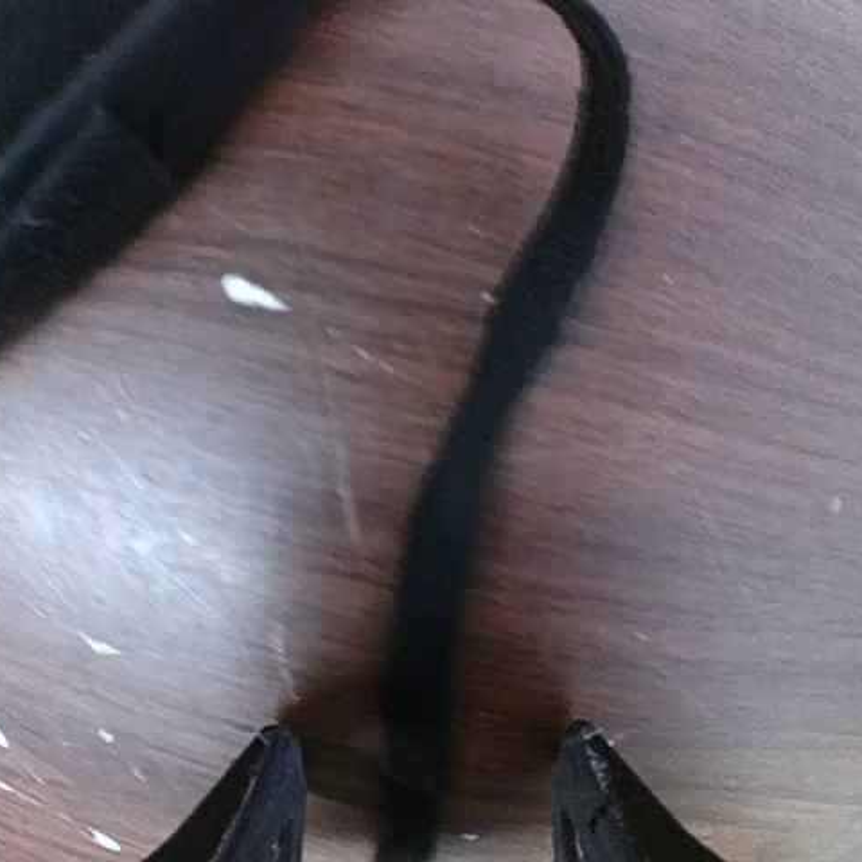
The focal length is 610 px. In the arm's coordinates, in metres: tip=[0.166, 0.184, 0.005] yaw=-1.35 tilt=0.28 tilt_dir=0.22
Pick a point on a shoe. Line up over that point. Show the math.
Shoe: pixel (15, 135)
Going straight down, the gripper lands at: (426, 746)
Offset right in the image: about -0.042 m
Offset up in the image: about 0.091 m
Image right, in the arm's axes = (cos(yaw), sin(yaw)) = (cos(-1.35), sin(-1.35)) = (0.219, -0.976)
Image up, in the arm's axes = (-sin(yaw), cos(yaw)) = (0.976, 0.219)
Move = offset right * image right + offset up * image up = -0.042 * (0.219, -0.976) + 0.091 * (0.976, 0.219) = (0.080, 0.061) m
New position = tip + move = (0.166, 0.184) + (0.080, 0.061) = (0.246, 0.245) m
Distance to move = sqrt(0.080^2 + 0.061^2) = 0.101 m
Lined up before the move (within 0.02 m)? 0.101 >= 0.02, so no
